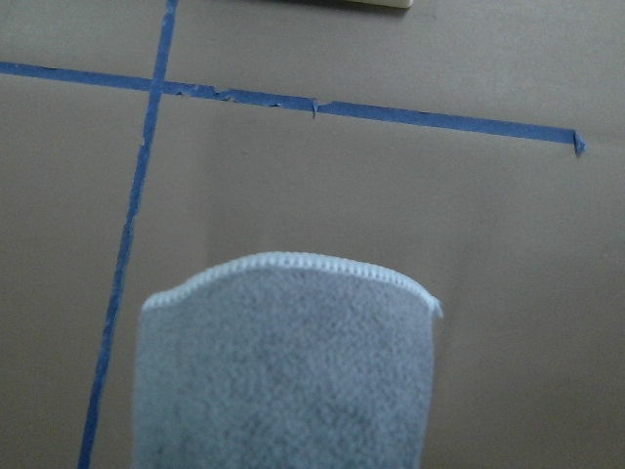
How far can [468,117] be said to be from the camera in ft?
1.035

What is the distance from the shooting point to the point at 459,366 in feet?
1.009

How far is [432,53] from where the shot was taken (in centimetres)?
32.2

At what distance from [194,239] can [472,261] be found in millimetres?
200

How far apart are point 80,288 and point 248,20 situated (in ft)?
0.796

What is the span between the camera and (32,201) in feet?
1.177

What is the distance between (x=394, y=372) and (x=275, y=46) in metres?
0.279

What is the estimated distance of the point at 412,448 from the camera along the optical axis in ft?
0.432

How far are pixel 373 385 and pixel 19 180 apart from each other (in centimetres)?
35.7

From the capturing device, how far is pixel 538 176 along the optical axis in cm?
30.7

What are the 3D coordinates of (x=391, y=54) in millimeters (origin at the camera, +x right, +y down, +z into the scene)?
(56, -129, 326)

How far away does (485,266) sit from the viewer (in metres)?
0.309

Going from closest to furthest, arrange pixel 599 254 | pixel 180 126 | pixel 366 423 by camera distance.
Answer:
1. pixel 366 423
2. pixel 599 254
3. pixel 180 126

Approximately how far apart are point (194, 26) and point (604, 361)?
0.377 m

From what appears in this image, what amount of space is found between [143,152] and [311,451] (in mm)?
293

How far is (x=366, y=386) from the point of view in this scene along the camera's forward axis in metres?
0.124

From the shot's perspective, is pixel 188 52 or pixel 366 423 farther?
pixel 188 52

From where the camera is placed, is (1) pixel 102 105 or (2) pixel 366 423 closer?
(2) pixel 366 423

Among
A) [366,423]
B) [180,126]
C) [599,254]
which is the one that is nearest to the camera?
[366,423]

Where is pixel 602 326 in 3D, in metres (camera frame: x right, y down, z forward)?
(0.190, 0.062, 0.297)

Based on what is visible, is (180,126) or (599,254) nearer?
(599,254)

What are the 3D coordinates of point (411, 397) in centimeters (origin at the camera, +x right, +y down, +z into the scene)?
(2.9, 4.9, 13.6)

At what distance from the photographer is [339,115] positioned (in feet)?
1.077
